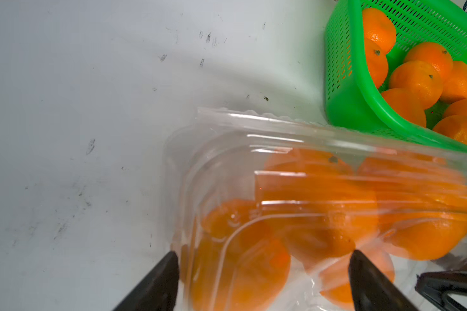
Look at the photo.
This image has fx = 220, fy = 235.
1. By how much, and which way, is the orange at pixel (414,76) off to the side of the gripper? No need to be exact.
23 cm right
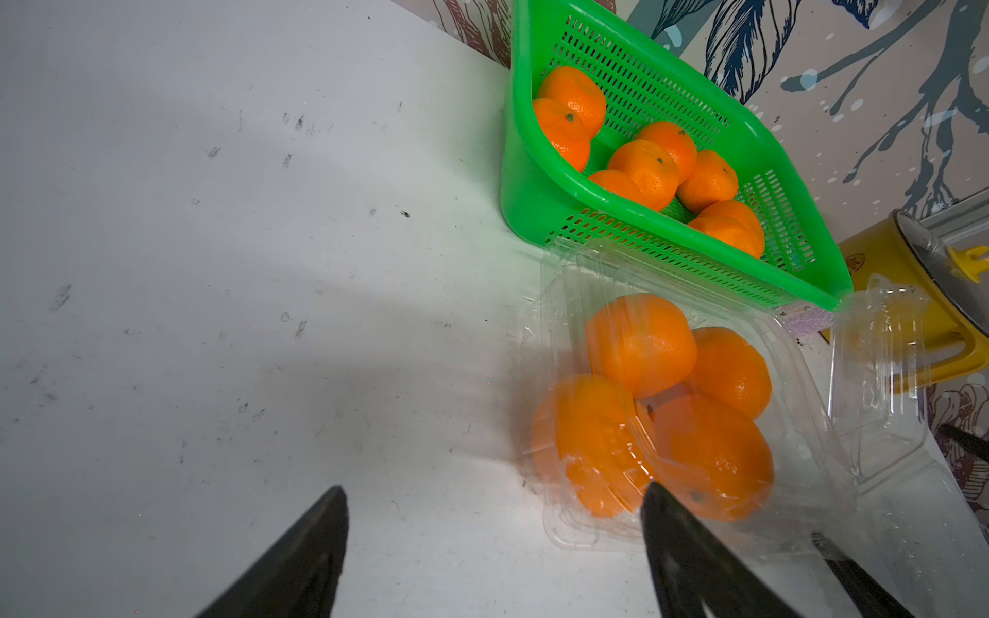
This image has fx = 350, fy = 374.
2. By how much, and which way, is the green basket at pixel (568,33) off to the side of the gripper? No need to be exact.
8 cm right
